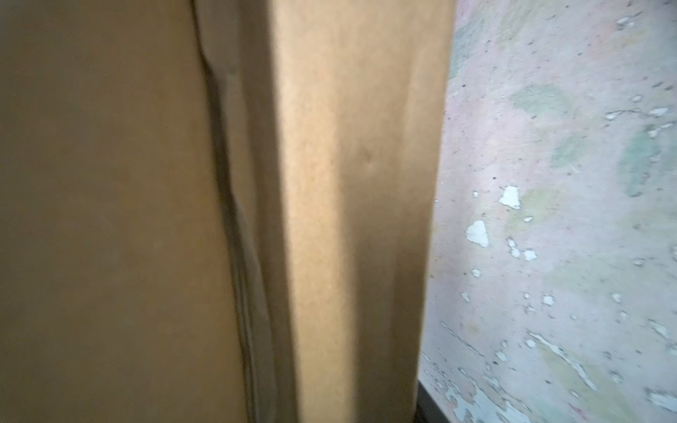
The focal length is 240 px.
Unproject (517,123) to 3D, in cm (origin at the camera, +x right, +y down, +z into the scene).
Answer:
(14.0, -7.5, 17.6)

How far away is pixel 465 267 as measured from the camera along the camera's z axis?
214 mm

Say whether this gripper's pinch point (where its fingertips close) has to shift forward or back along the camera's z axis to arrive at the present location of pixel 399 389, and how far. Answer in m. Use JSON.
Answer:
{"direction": "back", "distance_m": 0.041}

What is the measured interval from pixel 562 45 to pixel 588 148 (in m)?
0.065

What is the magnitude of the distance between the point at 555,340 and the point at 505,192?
0.340 feet

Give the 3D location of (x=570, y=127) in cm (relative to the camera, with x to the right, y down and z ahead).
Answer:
(15.6, -6.3, 15.4)

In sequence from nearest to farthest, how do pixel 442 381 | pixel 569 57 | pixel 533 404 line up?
pixel 569 57, pixel 533 404, pixel 442 381

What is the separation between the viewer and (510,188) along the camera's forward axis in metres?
0.182

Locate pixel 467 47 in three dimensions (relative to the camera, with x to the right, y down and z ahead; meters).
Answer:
(0.117, -0.145, 0.201)

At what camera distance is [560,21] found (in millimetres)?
155

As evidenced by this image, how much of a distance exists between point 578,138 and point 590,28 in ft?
0.197

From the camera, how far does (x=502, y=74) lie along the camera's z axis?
0.182 metres

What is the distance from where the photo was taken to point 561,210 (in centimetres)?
15.9

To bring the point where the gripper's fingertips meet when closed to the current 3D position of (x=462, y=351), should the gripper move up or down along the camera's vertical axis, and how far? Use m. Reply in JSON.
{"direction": "down", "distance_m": 0.054}

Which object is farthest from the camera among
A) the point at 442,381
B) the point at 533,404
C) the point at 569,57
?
the point at 442,381

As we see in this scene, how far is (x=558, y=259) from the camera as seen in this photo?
162mm

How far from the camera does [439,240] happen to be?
23.2 cm

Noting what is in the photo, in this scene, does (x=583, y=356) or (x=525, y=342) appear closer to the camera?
(x=583, y=356)

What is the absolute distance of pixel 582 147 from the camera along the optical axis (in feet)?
0.491

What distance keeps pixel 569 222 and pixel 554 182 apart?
0.086ft

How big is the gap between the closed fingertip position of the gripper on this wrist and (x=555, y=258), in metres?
0.175

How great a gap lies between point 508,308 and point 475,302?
25mm

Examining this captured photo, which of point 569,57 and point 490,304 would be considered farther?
point 490,304

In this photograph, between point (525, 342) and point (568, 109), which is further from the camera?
point (525, 342)

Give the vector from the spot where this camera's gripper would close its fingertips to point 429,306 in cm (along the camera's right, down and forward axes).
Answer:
(10.5, 2.2, 15.2)

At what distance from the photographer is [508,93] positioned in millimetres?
179
